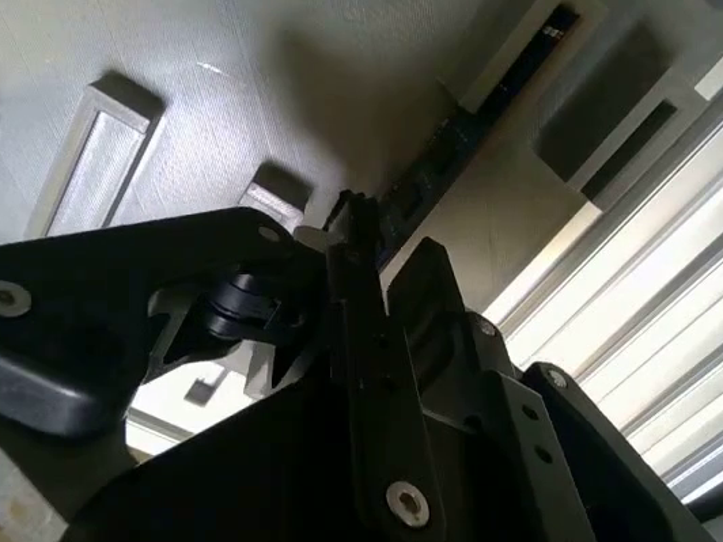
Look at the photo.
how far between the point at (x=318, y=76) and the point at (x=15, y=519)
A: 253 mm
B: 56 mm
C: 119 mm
C: 119 mm
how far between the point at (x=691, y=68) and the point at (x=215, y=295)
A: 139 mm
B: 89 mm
A: 139 mm
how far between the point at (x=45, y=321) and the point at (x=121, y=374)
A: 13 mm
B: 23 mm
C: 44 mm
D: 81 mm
A: 13 mm
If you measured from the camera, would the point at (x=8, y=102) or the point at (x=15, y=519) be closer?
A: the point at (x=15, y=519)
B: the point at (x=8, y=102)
A: the point at (x=15, y=519)
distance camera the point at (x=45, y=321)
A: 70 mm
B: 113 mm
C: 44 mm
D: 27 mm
A: 70 mm
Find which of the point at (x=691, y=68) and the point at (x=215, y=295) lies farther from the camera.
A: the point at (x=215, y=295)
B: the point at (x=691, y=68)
B: the point at (x=691, y=68)
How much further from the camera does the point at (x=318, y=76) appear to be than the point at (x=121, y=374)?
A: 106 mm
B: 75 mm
B: 75 mm
